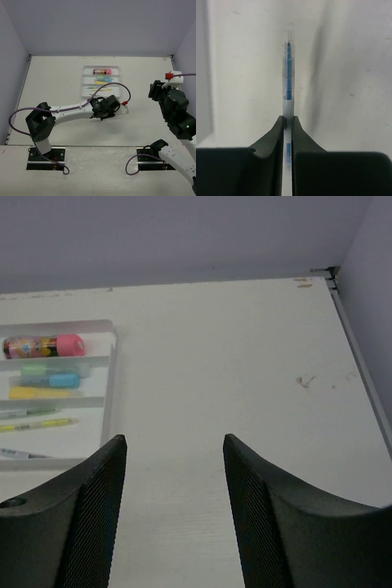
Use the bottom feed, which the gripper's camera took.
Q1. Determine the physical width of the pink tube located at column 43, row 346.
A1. About 3.6 cm across.

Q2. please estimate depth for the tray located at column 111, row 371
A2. 54.3 cm, roughly.

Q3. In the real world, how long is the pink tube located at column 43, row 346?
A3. Roughly 13.8 cm.

